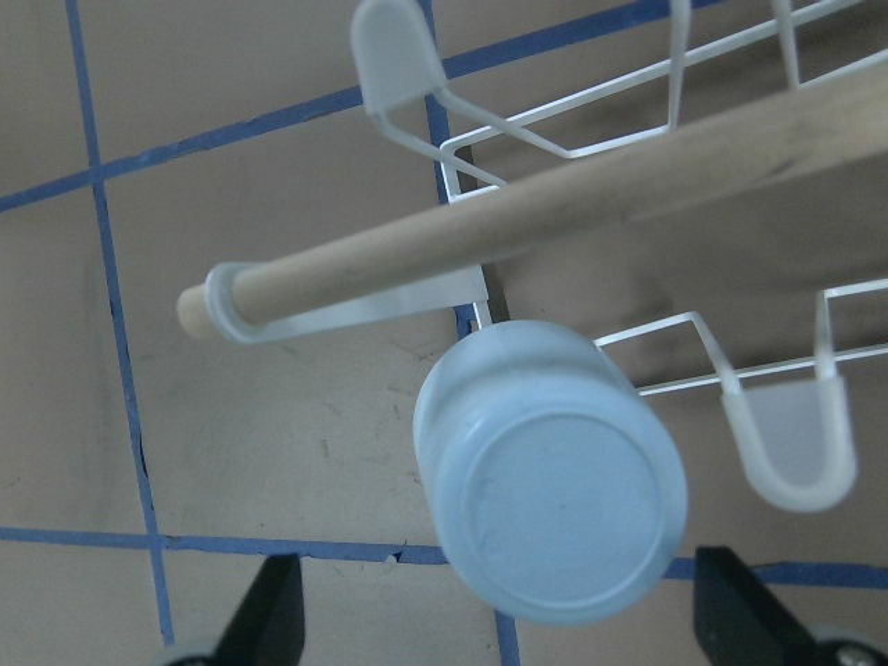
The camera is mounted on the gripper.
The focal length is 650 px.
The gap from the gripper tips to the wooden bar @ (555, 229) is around 3.5in.
